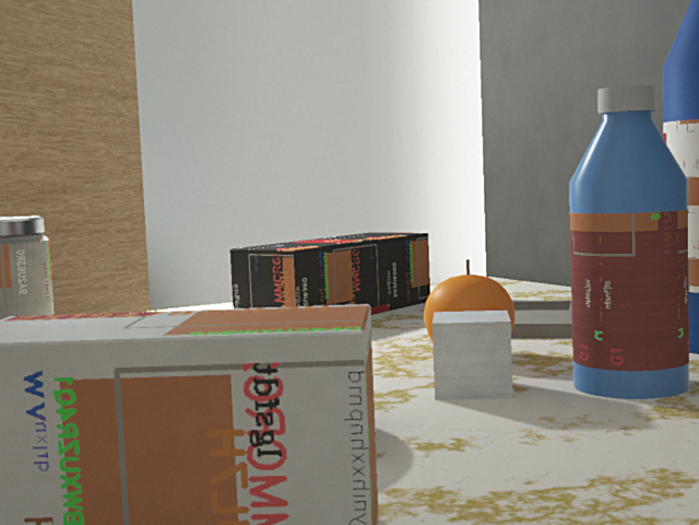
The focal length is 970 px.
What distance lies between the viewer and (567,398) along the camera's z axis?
516 millimetres

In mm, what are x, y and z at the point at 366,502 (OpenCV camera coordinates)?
(5, 71, 286)

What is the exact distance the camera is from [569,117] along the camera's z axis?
986 millimetres

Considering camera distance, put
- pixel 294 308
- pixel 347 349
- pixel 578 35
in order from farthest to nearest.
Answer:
pixel 578 35 > pixel 294 308 > pixel 347 349

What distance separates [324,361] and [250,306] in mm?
528

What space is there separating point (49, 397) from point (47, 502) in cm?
3.2

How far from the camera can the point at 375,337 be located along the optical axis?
0.738m

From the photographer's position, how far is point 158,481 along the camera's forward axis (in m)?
0.289

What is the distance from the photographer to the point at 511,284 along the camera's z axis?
1.037 meters

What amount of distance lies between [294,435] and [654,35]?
2.318ft

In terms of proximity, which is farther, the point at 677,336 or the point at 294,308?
the point at 677,336

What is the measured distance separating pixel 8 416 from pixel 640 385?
1.100 feet

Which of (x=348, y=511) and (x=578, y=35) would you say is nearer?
(x=348, y=511)

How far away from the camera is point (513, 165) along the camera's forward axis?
107.6 cm

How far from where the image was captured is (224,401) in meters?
0.285

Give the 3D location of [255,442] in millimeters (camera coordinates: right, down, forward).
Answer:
(-28, 53, 286)

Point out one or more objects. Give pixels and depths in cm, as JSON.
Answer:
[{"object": "cube", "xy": [472, 354], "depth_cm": 52.1}, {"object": "bottle", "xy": [629, 256], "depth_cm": 50.1}, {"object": "box", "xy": [334, 272], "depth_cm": 81.2}]

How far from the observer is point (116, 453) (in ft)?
0.946
